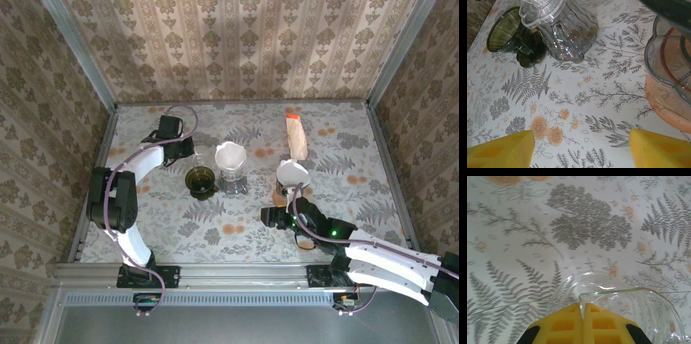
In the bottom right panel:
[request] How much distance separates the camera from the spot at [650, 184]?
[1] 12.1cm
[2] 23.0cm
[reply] 2
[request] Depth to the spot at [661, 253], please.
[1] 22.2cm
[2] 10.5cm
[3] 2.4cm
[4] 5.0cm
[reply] 1
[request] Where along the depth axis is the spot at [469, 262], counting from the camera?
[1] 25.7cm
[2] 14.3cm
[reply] 2
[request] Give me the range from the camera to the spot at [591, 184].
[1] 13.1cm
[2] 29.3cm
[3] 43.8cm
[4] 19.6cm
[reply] 4
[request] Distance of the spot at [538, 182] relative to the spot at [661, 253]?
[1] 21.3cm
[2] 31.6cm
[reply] 1
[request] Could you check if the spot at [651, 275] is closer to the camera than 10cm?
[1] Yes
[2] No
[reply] 2
